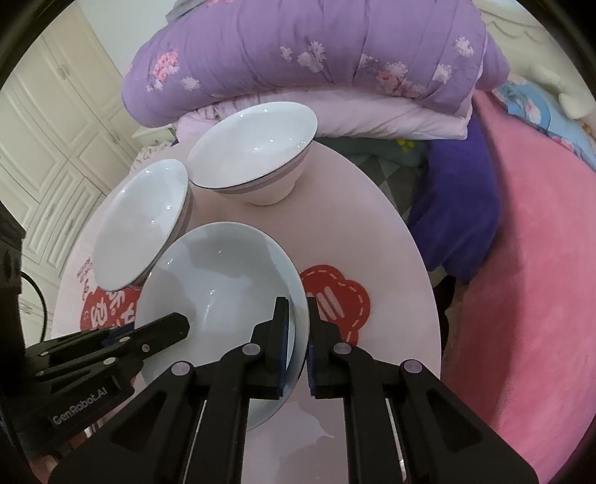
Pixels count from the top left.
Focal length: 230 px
the round pink table at (391, 261) z distance from camera: 15.7 cm
the folded purple quilt at (317, 56) depth from viewpoint: 29.0 cm
the white bowl at (142, 223)–the folded purple quilt at (317, 56) distance: 36.7 cm
farther one between the white bowl at (142, 223) and the spot at (143, 332): the white bowl at (142, 223)
